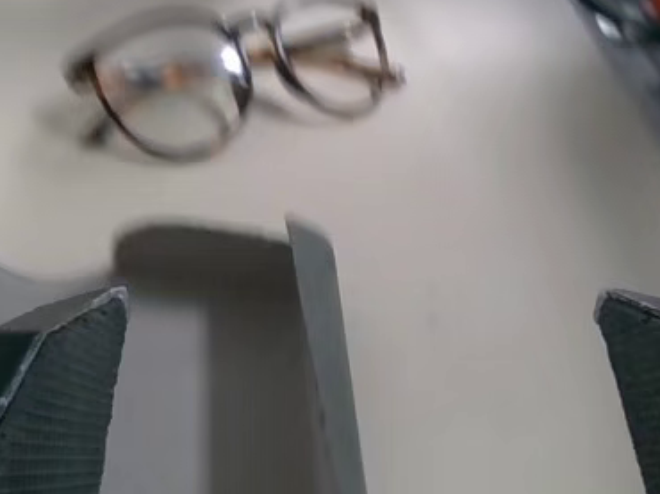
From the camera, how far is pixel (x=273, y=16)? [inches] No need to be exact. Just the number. 12
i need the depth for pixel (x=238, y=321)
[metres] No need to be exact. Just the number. 0.19
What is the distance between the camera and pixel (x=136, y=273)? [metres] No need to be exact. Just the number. 0.19
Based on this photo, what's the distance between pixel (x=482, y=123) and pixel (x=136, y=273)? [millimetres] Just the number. 153
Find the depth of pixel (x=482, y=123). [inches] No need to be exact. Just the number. 11
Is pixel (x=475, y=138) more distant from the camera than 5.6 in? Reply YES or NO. YES
